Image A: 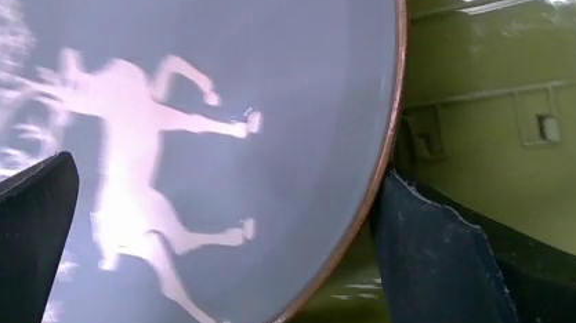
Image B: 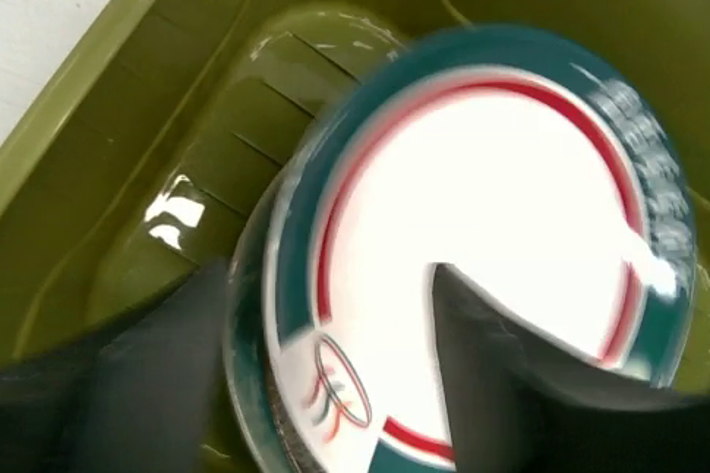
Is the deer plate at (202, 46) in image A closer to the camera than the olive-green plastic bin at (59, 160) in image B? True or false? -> False.
